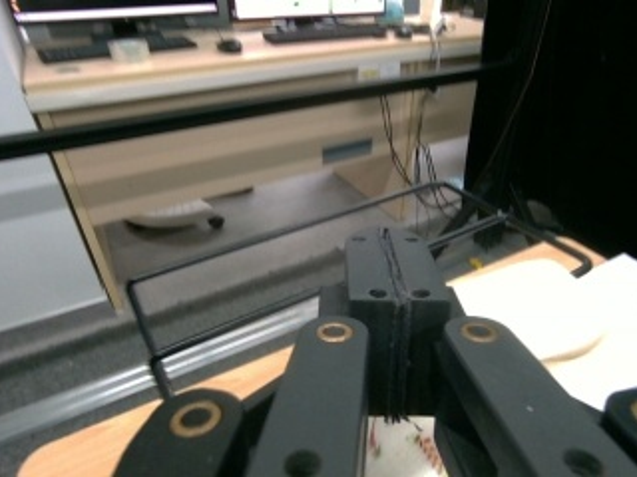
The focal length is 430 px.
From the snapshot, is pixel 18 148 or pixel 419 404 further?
pixel 18 148

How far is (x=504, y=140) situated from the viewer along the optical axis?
1423 millimetres

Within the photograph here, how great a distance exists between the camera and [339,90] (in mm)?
1074

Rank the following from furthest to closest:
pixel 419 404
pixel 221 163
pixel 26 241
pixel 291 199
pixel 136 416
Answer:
pixel 291 199, pixel 221 163, pixel 26 241, pixel 136 416, pixel 419 404

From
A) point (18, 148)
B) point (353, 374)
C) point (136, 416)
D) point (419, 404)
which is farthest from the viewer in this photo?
point (18, 148)

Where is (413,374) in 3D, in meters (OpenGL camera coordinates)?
(0.018, -0.026, -0.082)

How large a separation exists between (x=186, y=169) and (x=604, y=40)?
1316 mm

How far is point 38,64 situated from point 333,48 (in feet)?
2.71

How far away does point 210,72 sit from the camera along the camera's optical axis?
1.19 m

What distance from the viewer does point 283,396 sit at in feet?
0.19

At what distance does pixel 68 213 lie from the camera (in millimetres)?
1208

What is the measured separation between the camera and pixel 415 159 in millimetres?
1728

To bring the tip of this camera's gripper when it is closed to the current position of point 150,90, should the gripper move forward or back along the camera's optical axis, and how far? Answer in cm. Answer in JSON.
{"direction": "forward", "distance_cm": 102.5}

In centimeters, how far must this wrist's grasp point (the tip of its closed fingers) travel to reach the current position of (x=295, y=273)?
148.2

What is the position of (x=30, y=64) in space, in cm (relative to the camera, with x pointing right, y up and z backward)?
(-75.6, 45.9, -116.4)

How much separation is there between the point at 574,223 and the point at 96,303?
64.52 inches

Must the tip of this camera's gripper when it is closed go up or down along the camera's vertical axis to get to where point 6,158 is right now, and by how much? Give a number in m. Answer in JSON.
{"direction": "up", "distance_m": 0.156}

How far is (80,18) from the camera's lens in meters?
1.34

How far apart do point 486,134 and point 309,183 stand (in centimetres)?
92.9

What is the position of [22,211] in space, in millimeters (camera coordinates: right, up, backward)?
(-767, 70, -1151)

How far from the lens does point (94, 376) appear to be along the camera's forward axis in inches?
48.39

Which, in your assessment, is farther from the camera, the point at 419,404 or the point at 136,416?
the point at 136,416

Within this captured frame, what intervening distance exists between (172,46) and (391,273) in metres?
1.44

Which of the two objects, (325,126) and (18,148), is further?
(325,126)

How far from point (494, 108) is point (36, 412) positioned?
5.251 feet

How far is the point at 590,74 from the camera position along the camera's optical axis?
4.285 ft

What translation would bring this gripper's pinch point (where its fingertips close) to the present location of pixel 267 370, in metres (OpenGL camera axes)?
(-0.073, -0.146, -0.390)
